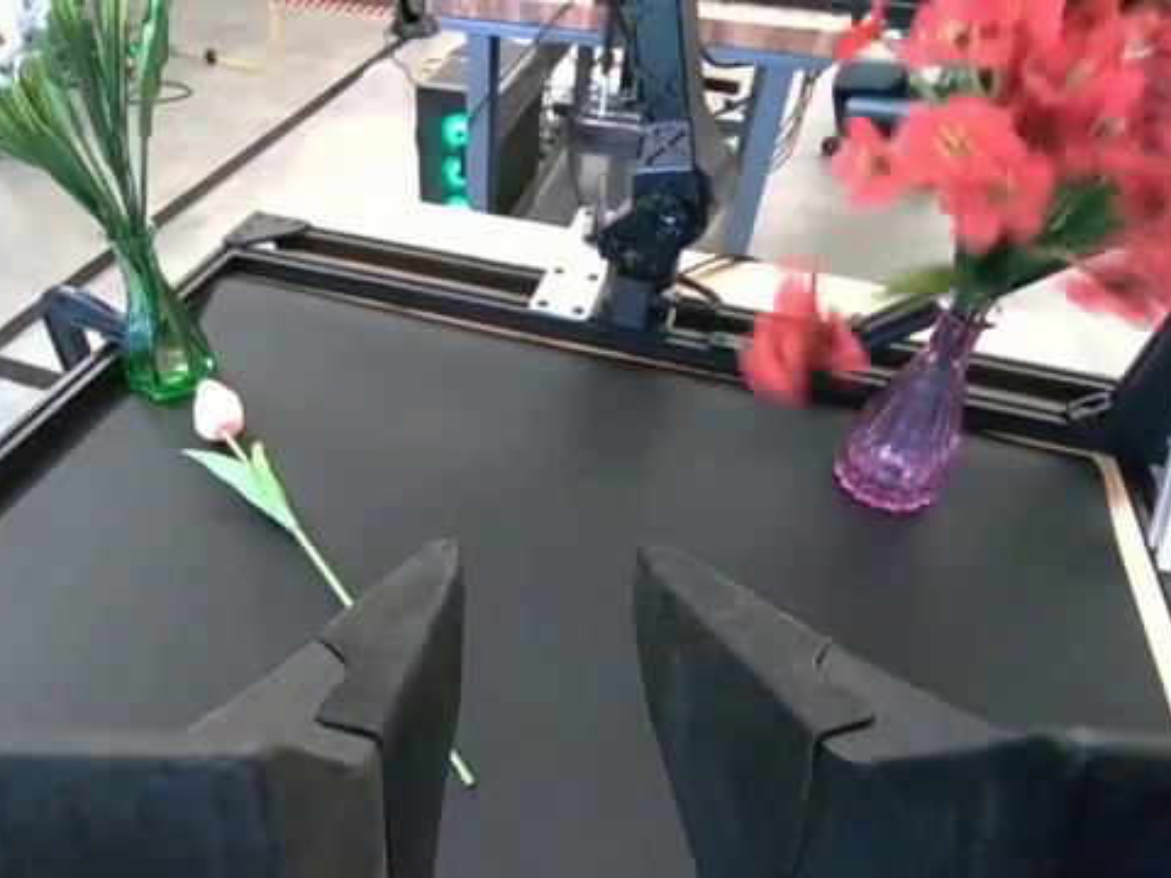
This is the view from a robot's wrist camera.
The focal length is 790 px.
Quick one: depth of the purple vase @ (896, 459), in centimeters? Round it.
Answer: roughly 49cm
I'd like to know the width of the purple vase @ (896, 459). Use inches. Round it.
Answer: roughly 2in
